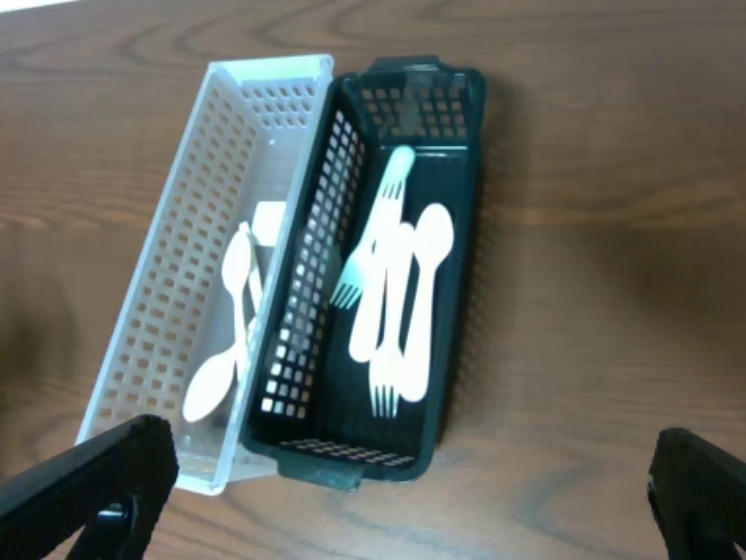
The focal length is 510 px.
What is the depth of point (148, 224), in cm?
52.1
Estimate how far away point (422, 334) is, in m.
0.389
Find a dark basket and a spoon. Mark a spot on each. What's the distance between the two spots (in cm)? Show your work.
Dark basket: at (408, 103), depth: about 41.6 cm
Spoon: at (433, 235), depth: about 41.5 cm
Difference in the image plane: about 11.0 cm
Depth difference = 41.6 - 41.5 = 0.1 cm
Total distance = sqrt(difference in the image plane^2 + depth difference^2) = sqrt(11.0^2 + 0.1^2) = 11.0 cm
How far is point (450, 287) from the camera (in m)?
0.336
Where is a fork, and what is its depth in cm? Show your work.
Position in the image: (387, 206)
Edges: (345, 307), (411, 149)
Apparent size = sqrt((411 - 345)^2 + (307 - 149)^2) = 171 px
True size: about 15.3 cm
Distance from the camera = focal length * true size / apparent size = 510 * 15.3 / 171 = 45.6 cm
